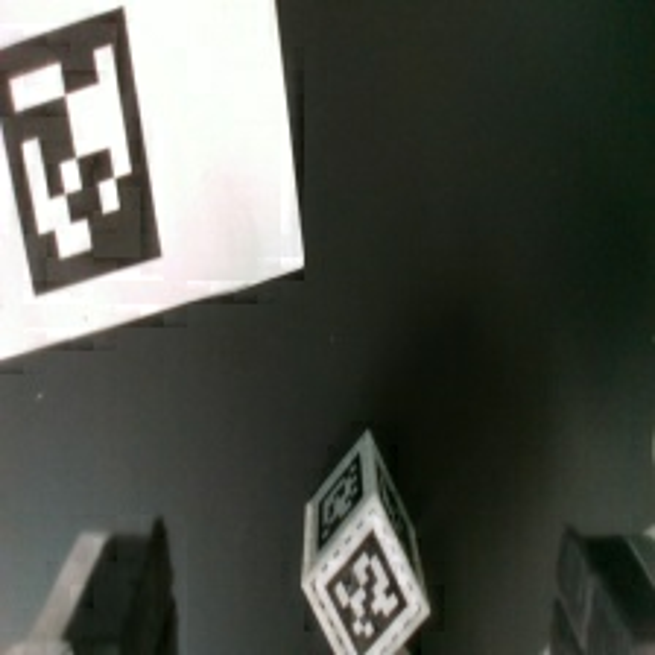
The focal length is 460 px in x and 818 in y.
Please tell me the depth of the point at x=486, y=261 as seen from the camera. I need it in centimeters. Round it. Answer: 17 cm
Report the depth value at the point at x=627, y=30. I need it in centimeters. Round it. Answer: 16 cm
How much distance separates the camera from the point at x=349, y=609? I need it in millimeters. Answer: 154 mm
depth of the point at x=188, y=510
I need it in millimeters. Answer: 182 mm
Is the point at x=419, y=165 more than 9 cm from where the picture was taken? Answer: yes
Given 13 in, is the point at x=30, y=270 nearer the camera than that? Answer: yes
